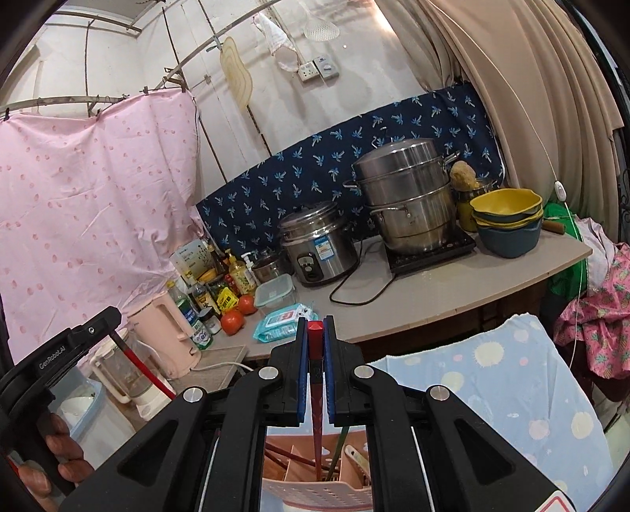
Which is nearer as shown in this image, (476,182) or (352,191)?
(476,182)

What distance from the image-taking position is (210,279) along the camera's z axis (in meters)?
1.05

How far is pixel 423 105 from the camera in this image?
771 millimetres

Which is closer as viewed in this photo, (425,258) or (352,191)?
(425,258)

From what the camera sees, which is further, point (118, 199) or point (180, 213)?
point (180, 213)

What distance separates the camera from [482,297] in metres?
0.46

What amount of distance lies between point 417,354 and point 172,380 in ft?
2.25

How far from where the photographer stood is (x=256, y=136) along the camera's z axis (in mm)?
1051

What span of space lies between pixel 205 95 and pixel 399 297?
4.363 feet

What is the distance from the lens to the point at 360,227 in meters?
1.09

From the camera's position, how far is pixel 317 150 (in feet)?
3.06

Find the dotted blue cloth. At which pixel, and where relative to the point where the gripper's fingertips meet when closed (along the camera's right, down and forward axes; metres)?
[492,378], offset (0.299, 0.158, 0.172)

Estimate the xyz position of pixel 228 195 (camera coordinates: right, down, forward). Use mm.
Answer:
(-425, -330, 1090)

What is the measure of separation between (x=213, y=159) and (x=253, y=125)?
0.943ft

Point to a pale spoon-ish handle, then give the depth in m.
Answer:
[356,457], 0.218 m

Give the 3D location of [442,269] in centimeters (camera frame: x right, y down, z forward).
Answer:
(36.4, 1.3, 64.0)

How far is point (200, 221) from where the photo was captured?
45.75 inches

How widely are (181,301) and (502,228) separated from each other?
1.02 meters

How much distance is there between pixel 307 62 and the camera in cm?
83.8
